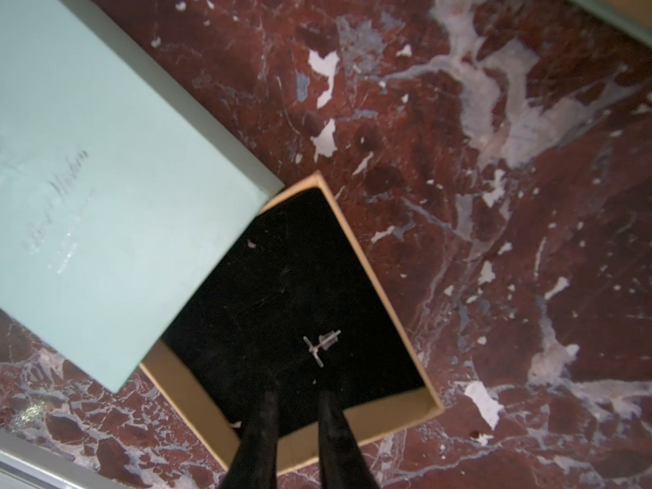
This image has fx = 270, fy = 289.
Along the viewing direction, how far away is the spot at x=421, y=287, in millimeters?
The spot at x=421, y=287 sits 122 mm from the camera.
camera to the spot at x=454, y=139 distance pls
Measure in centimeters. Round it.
In camera coordinates, the spot at x=454, y=139 has a depth of 11 cm.
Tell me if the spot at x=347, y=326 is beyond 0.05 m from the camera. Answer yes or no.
Yes.
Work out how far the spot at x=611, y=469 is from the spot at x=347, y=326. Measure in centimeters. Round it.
Taking depth into account, the spot at x=611, y=469 and the spot at x=347, y=326 are 15 cm apart.
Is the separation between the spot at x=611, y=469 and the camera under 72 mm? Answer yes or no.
No.
